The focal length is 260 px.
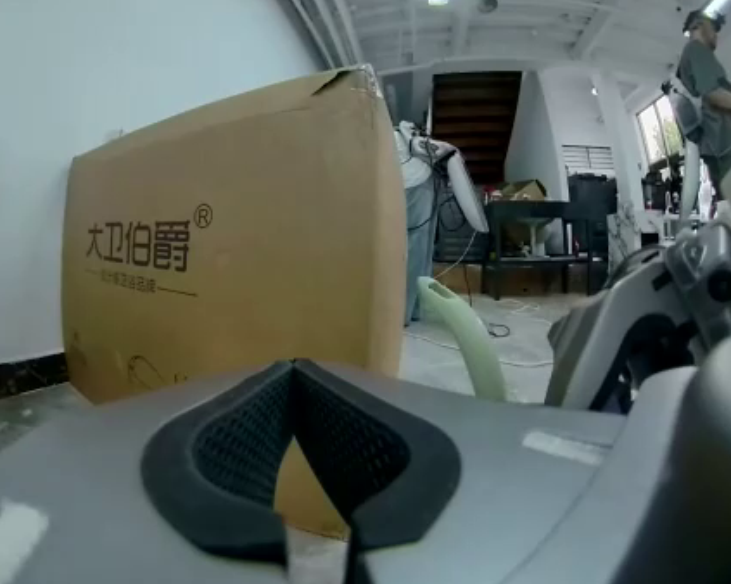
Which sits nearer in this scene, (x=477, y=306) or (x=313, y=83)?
(x=313, y=83)

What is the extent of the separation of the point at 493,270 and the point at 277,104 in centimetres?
267.5

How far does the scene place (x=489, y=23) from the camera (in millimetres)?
1895

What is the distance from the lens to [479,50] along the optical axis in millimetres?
2211

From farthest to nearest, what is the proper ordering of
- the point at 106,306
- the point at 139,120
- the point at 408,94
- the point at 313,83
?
1. the point at 408,94
2. the point at 139,120
3. the point at 106,306
4. the point at 313,83

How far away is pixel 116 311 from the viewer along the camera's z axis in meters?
0.345

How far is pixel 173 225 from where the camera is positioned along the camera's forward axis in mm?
295

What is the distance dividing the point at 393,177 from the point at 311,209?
0.133 m

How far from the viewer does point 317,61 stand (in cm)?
201.3

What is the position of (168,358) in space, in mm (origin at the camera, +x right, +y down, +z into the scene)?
(-292, 120, 334)

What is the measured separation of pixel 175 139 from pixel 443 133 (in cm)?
410.6

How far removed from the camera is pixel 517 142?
325.9 cm

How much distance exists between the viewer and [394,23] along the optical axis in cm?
188.5

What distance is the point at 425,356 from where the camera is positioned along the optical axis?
1106 mm

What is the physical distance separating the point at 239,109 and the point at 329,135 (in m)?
0.143

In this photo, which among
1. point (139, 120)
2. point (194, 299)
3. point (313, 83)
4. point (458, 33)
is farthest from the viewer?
point (458, 33)

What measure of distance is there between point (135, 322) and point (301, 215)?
349mm

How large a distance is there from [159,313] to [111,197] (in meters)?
0.258

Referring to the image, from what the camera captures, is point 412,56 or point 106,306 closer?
point 106,306

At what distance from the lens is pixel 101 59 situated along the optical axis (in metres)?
0.301

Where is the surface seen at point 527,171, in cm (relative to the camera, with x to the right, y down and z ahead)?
(226.0, -145.8, 317.2)

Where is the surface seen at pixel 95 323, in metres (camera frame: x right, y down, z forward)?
(-0.540, 0.103, 0.368)

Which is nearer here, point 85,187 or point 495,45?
point 85,187
